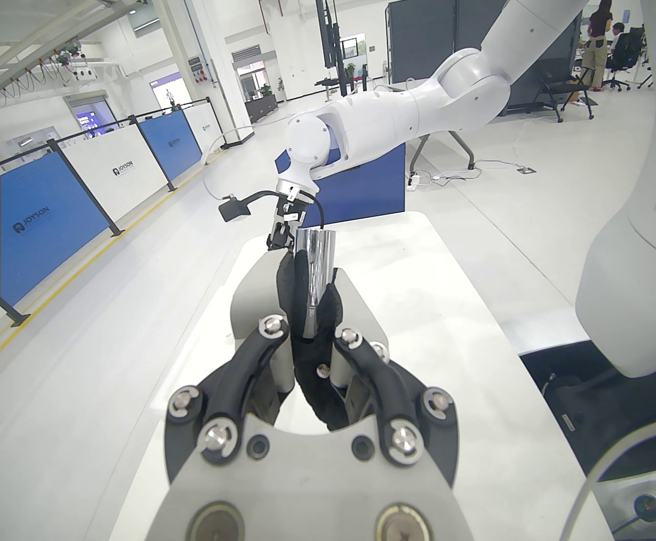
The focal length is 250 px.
**Question:** I'd like to know the distance between the spot at pixel x=383, y=285 and the spot at pixel x=437, y=267. Measure in m.
**Answer:** 0.14 m

**Question:** In terms of distance to the camera, which is greater: the spot at pixel x=153, y=243 or the spot at pixel x=437, y=267?
**Answer:** The spot at pixel x=153, y=243

**Question:** What is the distance between the camera and the spot at pixel x=106, y=147? Measure in m.
**Answer:** 2.97 m

